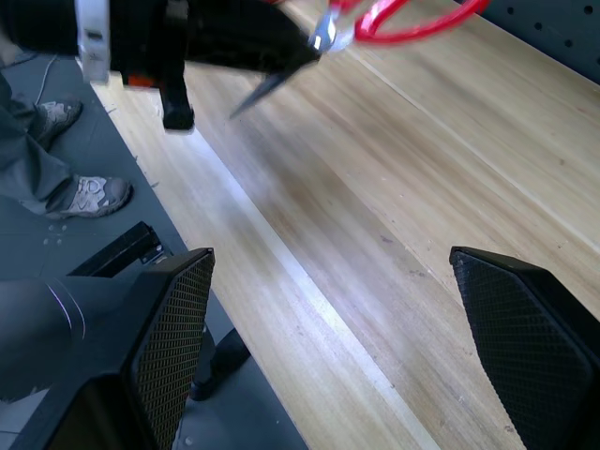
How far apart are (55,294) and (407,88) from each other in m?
0.343

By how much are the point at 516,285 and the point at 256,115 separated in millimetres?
248

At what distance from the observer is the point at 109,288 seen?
1.301ft

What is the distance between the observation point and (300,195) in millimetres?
254

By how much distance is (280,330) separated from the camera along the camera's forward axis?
22.1 cm

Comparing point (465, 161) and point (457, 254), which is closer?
point (457, 254)

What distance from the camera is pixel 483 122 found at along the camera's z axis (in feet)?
0.834

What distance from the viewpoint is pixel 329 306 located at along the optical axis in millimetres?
221

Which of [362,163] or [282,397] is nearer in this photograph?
[282,397]

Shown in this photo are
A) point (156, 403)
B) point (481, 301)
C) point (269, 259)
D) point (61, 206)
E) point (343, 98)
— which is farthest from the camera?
point (61, 206)

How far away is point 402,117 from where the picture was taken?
267mm

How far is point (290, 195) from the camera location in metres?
0.256

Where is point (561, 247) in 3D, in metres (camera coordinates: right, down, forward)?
(0.155, 0.013, 0.213)

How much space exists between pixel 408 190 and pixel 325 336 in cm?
10.7

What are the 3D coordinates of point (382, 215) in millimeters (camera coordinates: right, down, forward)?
(56, -6, 239)

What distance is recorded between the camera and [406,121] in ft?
0.869

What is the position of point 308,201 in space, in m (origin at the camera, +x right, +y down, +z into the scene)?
(0.009, -0.016, 0.252)

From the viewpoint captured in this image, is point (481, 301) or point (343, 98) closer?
point (481, 301)

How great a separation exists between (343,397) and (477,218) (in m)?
0.134

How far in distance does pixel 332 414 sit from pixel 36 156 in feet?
3.438

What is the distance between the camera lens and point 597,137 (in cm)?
23.6

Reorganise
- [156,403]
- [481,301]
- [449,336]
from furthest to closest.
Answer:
1. [449,336]
2. [481,301]
3. [156,403]

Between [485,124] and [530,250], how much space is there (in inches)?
3.68
